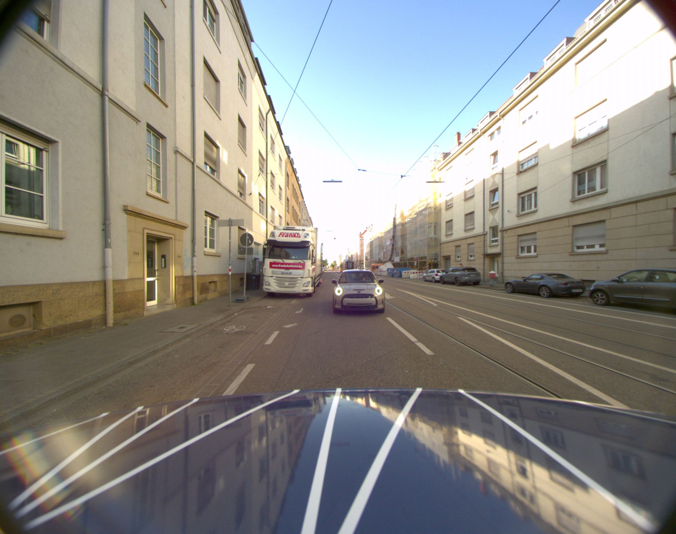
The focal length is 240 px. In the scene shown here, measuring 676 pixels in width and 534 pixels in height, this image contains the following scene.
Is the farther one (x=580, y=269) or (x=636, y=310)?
(x=580, y=269)

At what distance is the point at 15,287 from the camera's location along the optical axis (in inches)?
158

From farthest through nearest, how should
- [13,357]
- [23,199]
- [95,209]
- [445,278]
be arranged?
[445,278] > [95,209] > [23,199] > [13,357]

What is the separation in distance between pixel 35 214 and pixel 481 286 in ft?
72.6

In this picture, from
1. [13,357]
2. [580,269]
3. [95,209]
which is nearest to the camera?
[13,357]

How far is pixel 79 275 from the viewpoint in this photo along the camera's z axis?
16.5ft

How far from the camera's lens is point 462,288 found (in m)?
18.2

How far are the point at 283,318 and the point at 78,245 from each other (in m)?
5.13

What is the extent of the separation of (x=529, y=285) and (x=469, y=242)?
1283 centimetres

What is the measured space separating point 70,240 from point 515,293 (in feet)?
62.4

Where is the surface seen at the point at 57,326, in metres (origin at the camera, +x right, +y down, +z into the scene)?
(-5.41, 1.10, 4.56)

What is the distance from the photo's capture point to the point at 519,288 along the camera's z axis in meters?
13.8

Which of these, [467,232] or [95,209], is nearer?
[95,209]

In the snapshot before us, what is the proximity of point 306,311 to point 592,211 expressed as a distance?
54.6ft

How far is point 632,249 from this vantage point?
1157cm

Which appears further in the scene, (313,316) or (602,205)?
(602,205)

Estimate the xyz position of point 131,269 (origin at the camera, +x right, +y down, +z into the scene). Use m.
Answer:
(-5.52, -0.01, 6.31)

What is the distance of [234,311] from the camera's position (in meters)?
8.57

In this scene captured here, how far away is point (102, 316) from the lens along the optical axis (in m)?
5.41

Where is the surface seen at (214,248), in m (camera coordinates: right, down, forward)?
(-5.94, -1.01, 11.31)

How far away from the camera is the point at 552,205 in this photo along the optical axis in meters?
15.6

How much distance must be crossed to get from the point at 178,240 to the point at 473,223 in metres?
25.7

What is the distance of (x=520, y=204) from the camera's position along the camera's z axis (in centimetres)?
1843
